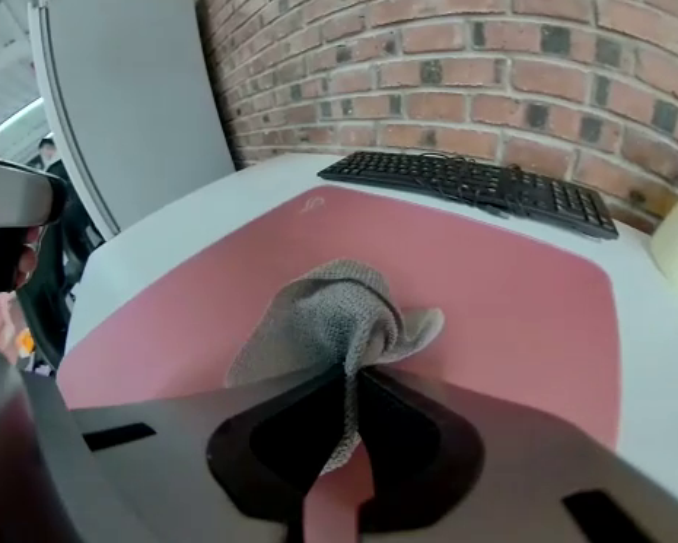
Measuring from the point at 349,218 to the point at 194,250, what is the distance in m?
0.204

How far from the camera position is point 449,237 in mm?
201

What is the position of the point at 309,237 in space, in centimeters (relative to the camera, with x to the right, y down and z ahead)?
(-3.2, -3.7, 23.7)

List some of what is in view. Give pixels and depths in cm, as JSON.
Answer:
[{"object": "bunched cloth", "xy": [333, 314], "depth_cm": 11.6}]

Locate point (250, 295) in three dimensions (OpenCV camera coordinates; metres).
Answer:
(-0.077, 0.021, 0.186)

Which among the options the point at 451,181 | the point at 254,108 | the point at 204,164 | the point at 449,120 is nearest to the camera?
the point at 451,181

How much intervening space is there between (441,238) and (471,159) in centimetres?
23.8

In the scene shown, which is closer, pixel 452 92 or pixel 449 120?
pixel 452 92

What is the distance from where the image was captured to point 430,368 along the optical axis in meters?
0.118

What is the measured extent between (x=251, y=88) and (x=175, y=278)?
2.273 ft

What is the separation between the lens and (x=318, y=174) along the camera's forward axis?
37.1 centimetres

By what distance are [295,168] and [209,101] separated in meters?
0.550

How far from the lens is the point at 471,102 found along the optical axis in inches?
10.09

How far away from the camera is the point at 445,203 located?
0.253 metres

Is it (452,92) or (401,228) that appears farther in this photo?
(452,92)

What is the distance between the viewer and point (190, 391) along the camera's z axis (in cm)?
13.6

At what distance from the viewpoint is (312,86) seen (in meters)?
0.426

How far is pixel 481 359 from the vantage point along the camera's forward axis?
4.47 inches
